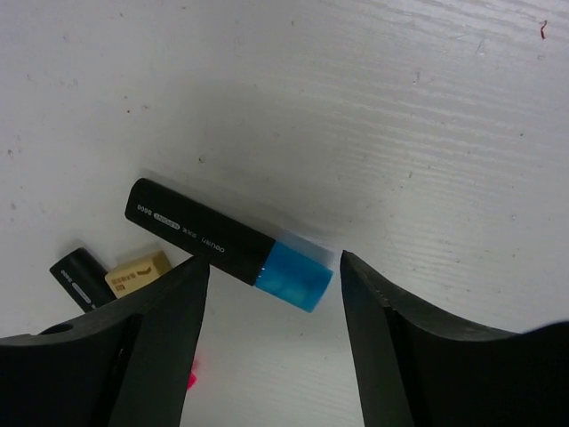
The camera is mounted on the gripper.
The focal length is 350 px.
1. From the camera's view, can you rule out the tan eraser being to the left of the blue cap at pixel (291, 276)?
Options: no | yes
no
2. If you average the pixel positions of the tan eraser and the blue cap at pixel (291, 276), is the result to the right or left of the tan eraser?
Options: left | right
right
